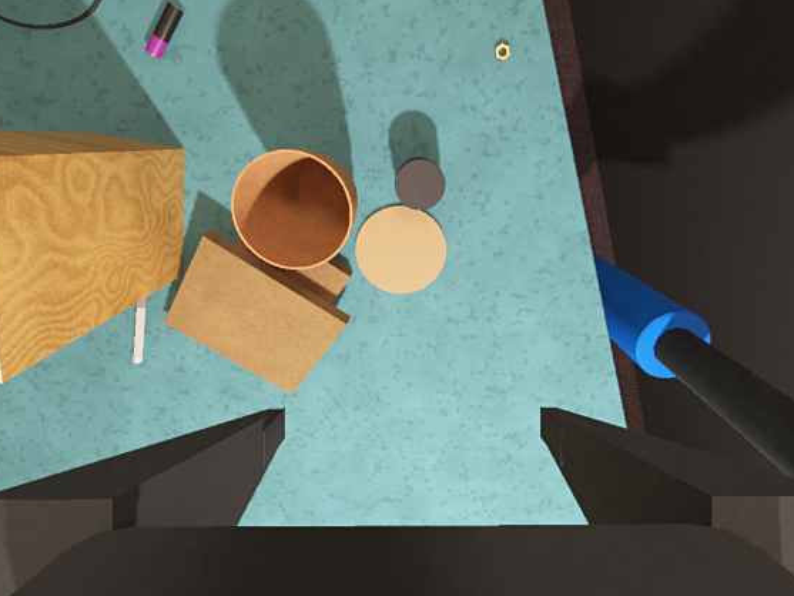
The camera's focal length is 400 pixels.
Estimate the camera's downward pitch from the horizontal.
68°.
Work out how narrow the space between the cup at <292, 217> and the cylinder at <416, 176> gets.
37 mm.
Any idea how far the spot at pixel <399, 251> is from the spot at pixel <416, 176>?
102 mm.
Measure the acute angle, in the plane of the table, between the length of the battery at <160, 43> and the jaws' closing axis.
53°.
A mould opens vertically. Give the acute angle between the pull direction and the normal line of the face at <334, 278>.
1°.
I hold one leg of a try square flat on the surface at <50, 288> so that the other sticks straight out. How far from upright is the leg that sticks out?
90°.
